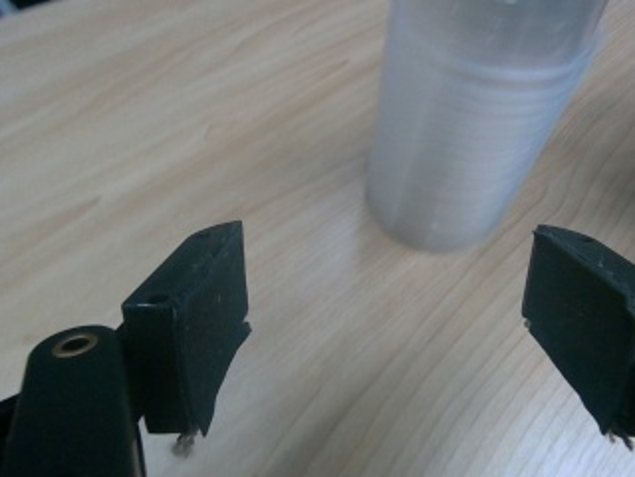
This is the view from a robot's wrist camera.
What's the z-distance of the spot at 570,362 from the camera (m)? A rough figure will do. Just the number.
0.08
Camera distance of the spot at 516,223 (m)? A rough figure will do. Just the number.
0.21
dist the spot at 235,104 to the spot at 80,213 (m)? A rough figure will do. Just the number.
0.11
